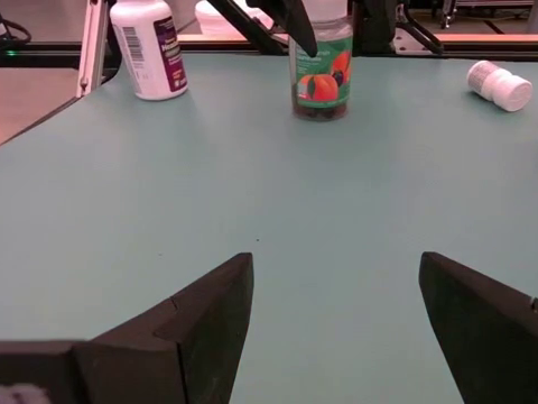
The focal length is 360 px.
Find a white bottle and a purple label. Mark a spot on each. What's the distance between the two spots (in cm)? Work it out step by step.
White bottle: at (140, 17), depth ≈ 38.0 cm
Purple label: at (166, 31), depth ≈ 40.2 cm
Offset across the image ≈ 2.0 cm
Depth offset = 40.2 - 38.0 = 2.2 cm
Distance = √(offset across the image² + depth offset²) = √(2.0² + 2.2²) = 3.0 cm
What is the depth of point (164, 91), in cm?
42.8
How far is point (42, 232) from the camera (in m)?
0.26
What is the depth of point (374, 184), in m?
0.29
